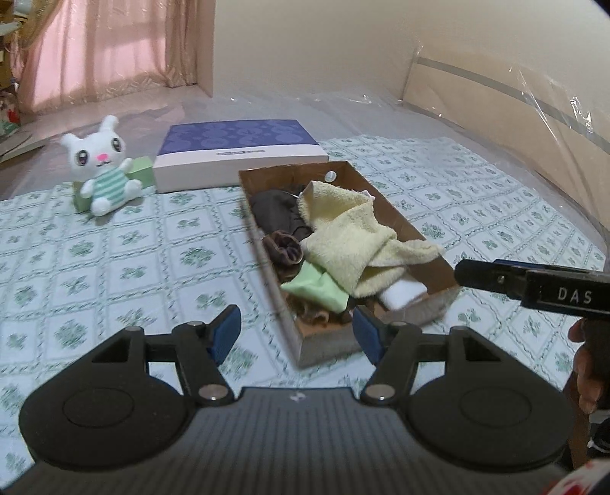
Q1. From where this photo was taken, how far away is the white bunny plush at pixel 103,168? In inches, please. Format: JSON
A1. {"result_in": 16.4}

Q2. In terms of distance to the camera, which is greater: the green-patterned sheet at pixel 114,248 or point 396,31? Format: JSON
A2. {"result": "point 396,31"}

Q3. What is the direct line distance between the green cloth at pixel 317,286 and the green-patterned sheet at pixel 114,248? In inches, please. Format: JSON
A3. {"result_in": 12.8}

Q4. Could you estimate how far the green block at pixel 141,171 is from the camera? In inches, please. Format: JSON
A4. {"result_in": 20.0}

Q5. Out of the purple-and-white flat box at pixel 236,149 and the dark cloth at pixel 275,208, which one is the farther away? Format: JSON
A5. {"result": "purple-and-white flat box"}

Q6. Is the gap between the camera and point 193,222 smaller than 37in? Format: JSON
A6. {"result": true}

